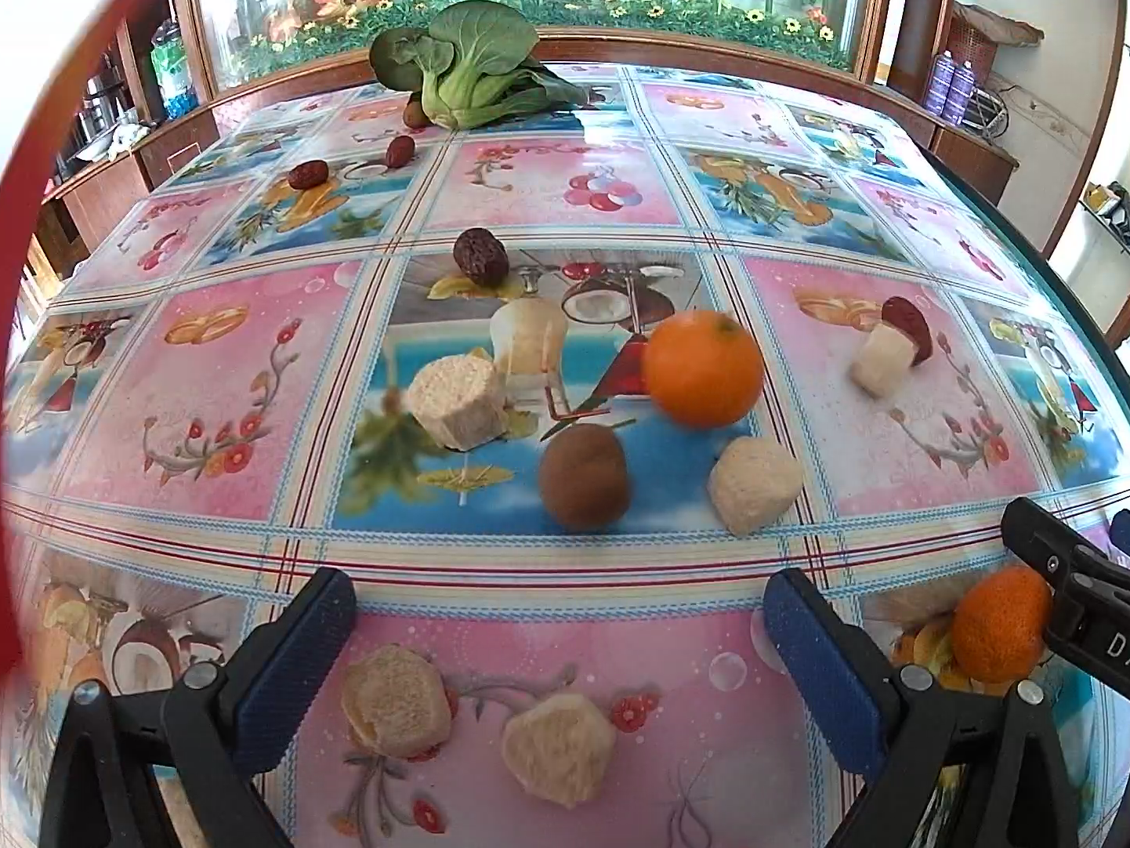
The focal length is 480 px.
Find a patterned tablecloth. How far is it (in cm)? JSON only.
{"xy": [203, 407], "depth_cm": 14.6}
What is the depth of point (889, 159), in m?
0.327
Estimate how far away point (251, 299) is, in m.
0.183
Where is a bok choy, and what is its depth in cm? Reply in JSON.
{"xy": [469, 70], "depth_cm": 26.1}
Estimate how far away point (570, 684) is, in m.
0.099
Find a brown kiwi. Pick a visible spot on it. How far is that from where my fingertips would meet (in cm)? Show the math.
Where the fingertips would meet: at (557, 564), depth ≈ 13.1 cm
Brown kiwi: at (583, 476), depth ≈ 11.3 cm
Ahead = object depth - fingertip depth = 11.3 - 13.1 = -1.8 cm
Right of the fingertips ≈ 0.6 cm
Down from the fingertips ≈ -2.6 cm
Distance = √(ahead² + right² + down²) = √((-1.8)² + 0.6² + (-2.6)²) = 3.2 cm
